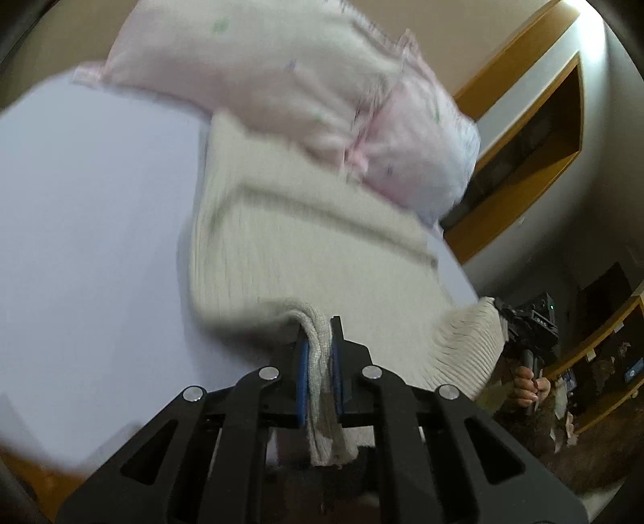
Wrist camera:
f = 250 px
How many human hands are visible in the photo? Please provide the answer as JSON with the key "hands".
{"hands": 1}

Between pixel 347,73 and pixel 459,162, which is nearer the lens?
pixel 347,73

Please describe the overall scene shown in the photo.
A black gripper is holding the edge of a cream knitted fabric that lies on a pale lilac surface, with a bundle of pale pink and white fabric behind it. To the right, a hand holds another black device near the far end of the knitted fabric. Wooden-edged shelving or recesses and a pale wall are visible in the background.

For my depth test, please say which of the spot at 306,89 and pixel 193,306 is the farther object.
the spot at 306,89

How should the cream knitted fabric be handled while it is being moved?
It should be gripped gently but securely by a fold and moved slowly, so that the knit is neither stretched nor snagged.

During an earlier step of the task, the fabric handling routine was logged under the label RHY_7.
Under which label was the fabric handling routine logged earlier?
The fabric handling routine was logged under the label RHY_7.

